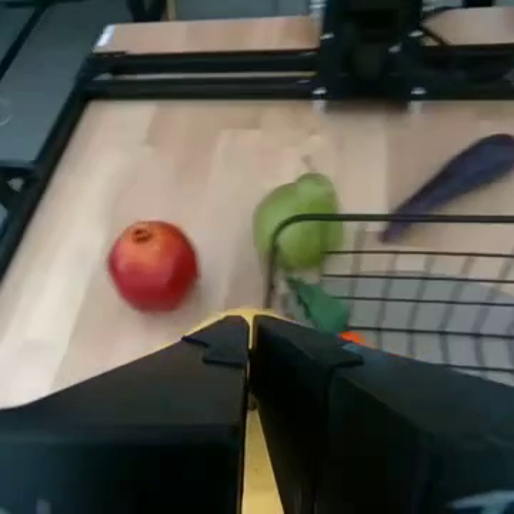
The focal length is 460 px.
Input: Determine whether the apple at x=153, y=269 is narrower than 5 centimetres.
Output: No.
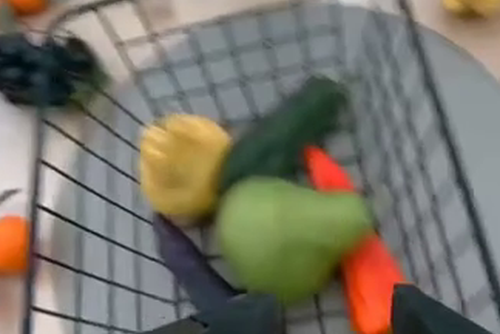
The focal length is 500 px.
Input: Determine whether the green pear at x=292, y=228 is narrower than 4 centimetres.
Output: No.
